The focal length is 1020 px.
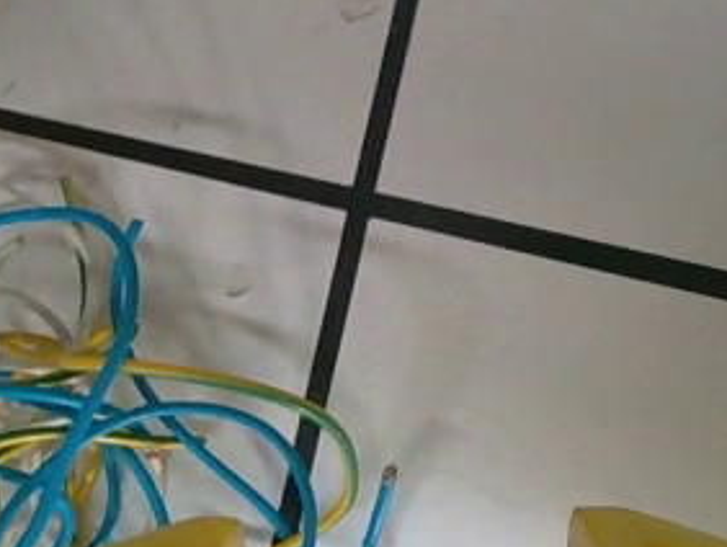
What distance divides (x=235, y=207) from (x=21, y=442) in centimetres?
5.2

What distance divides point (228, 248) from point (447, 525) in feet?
0.18

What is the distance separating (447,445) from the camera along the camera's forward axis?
6.02 inches

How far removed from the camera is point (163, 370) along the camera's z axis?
16.4cm

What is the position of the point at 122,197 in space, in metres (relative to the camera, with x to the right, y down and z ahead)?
(-0.042, -0.013, 0.177)

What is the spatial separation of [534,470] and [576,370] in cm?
1.6

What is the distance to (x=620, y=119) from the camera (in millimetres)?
144

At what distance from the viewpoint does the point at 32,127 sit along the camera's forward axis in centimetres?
18.5

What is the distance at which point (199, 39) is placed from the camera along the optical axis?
172 mm

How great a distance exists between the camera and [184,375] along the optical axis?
0.17 metres

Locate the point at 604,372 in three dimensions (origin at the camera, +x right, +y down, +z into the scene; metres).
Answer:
(0.034, 0.014, 0.144)

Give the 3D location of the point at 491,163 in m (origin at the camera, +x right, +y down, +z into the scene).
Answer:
(0.019, -0.016, 0.151)

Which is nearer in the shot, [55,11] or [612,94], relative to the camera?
[612,94]

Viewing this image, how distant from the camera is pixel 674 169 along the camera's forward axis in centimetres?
14.1

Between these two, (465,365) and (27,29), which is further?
(27,29)

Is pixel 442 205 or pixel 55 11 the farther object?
pixel 55 11

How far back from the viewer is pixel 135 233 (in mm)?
173

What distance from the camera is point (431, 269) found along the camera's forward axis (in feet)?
0.51

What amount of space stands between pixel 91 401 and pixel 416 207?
0.06 metres
